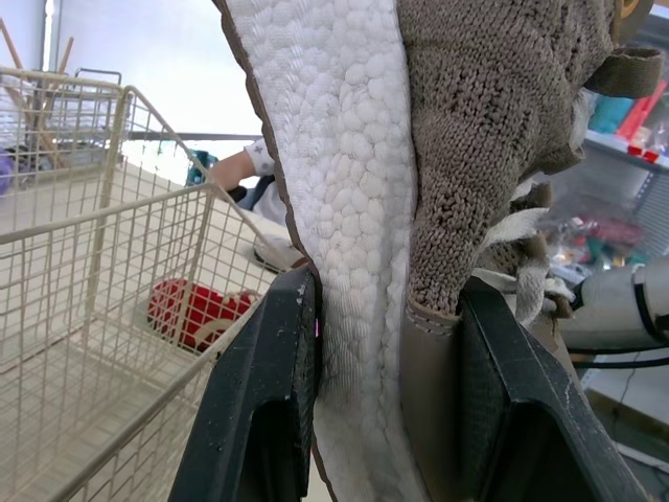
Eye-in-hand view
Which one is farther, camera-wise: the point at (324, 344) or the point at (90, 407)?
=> the point at (90, 407)
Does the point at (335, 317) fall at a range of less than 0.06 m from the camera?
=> nope
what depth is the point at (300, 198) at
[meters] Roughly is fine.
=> 0.09 m
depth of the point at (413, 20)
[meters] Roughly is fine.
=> 0.07 m
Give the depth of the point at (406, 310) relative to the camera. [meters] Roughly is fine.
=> 0.07 m
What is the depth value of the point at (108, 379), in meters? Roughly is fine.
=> 0.33 m
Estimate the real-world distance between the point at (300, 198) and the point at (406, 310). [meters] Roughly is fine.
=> 0.03 m
